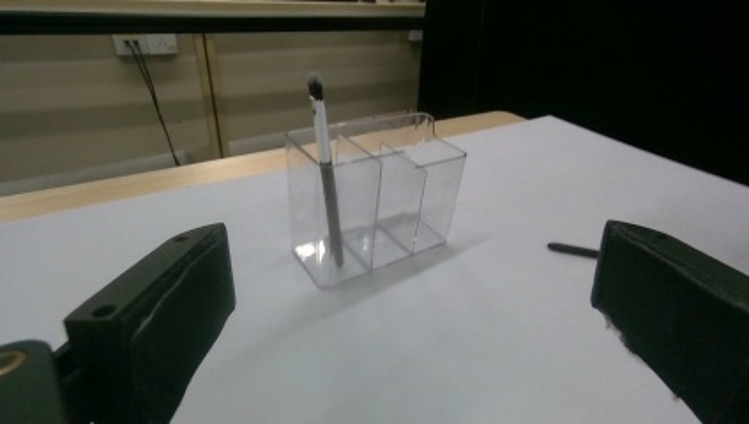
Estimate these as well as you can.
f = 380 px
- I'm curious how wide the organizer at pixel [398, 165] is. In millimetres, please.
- 133 millimetres
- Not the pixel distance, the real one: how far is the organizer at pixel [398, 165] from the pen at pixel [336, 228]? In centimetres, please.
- 5.9 centimetres
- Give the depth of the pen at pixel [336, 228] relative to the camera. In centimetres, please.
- 25.6 centimetres
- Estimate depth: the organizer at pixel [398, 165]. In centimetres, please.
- 25.8 centimetres
